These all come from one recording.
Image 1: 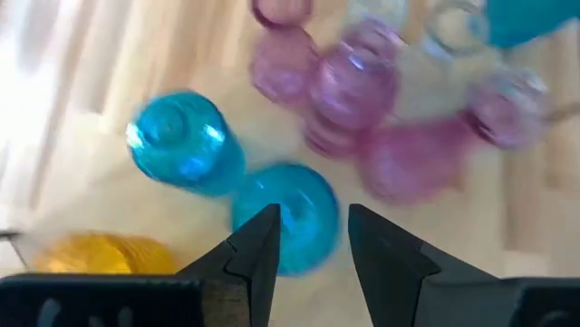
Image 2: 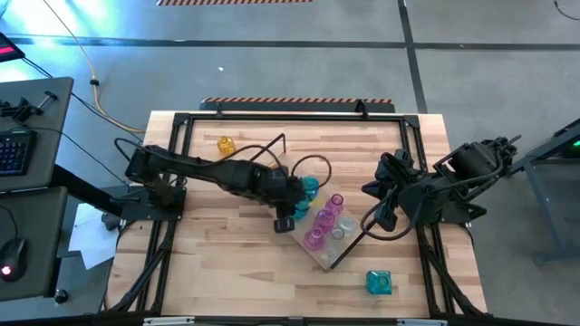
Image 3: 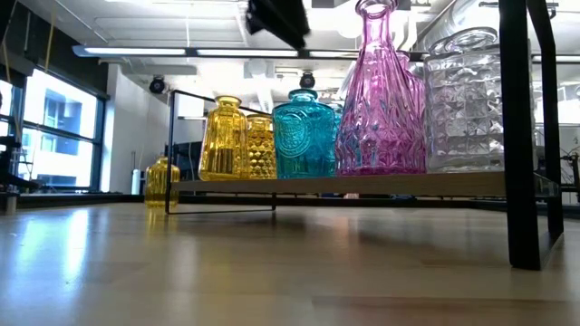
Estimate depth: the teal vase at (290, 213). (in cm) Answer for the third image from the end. 17.2
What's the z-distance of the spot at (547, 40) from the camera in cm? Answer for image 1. 34.2
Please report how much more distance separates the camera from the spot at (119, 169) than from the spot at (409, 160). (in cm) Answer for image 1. 9.6
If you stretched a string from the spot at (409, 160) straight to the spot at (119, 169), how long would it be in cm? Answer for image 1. 28.8
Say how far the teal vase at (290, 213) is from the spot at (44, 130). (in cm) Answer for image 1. 31.6
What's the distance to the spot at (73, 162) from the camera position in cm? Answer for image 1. 31.3
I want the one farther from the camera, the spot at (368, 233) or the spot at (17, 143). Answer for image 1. spot at (17, 143)
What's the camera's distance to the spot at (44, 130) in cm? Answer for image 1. 32.0
